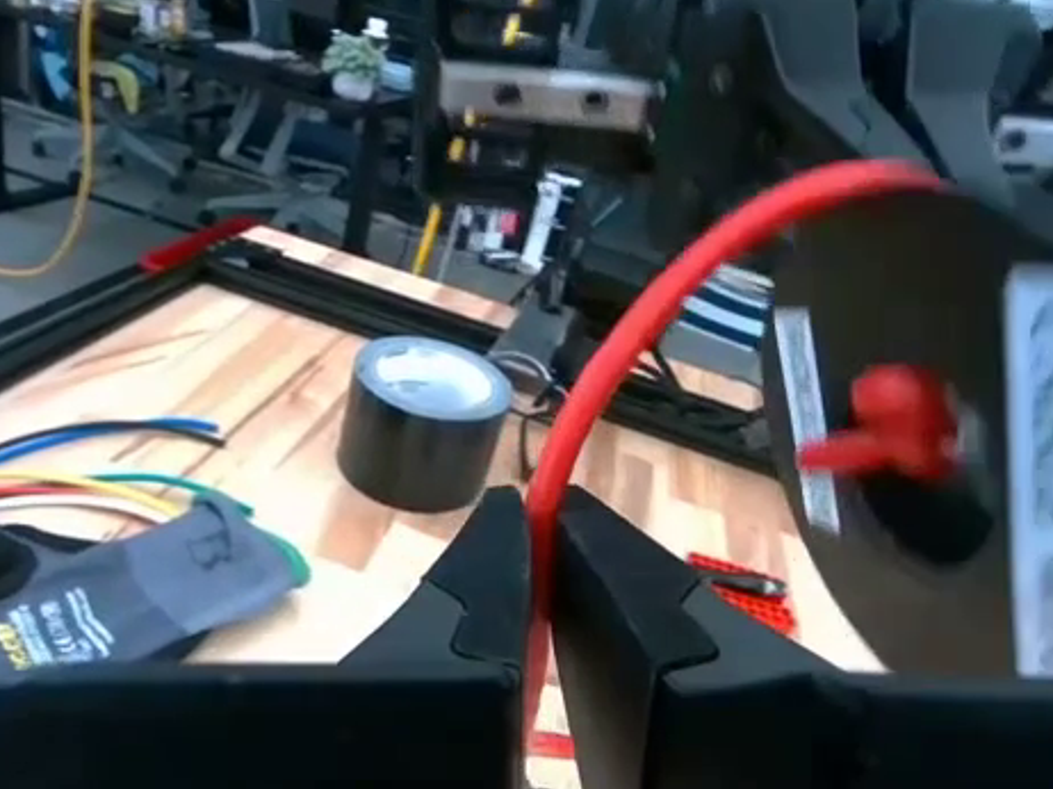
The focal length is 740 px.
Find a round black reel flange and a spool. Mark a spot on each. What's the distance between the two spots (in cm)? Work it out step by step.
Round black reel flange: at (899, 263), depth ≈ 11.9 cm
Spool: at (429, 400), depth ≈ 46.0 cm
Difference in the image plane ≈ 9.1 cm
Depth difference = 46.0 − 11.9 = 34.1 cm
Distance = √(difference in the image plane² + depth difference²) = √(9.1² + 34.1²) = 35.3 cm
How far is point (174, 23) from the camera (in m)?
2.098
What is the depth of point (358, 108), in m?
1.926
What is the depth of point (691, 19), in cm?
15.0
